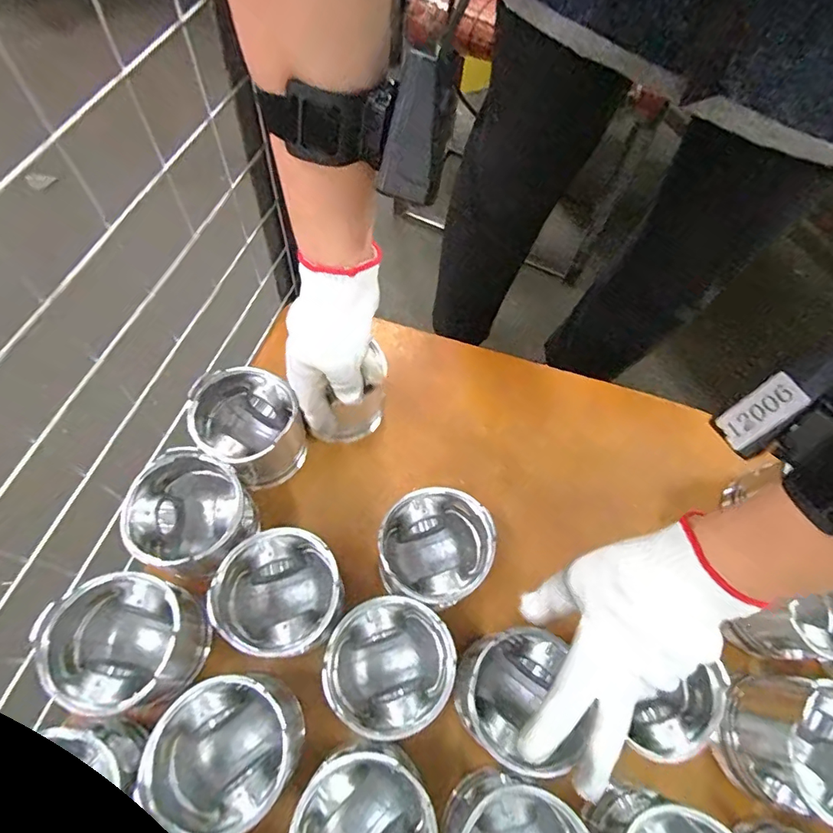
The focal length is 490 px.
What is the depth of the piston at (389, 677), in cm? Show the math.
Endpoints: (389, 595), (389, 742)
Physical size ≈ 11.1 cm
Size in pixels = 742 - 595 = 147 px
Distance = focal length × physical size / size in pixels = 490 × 11.1 / 147 = 37.0 cm
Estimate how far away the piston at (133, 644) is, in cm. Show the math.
Endpoints: (33, 642), (211, 642)
Physical size ≈ 12.8 cm
Size in pixels = 211 - 33 = 178 px
Distance = focal length × physical size / size in pixels = 490 × 12.8 / 178 = 35.2 cm
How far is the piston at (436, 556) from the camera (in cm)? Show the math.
Endpoints: (436, 486), (436, 611)
Physical size ≈ 10.4 cm
Size in pixels = 611 - 486 = 125 px
Distance = focal length × physical size / size in pixels = 490 × 10.4 / 125 = 40.8 cm
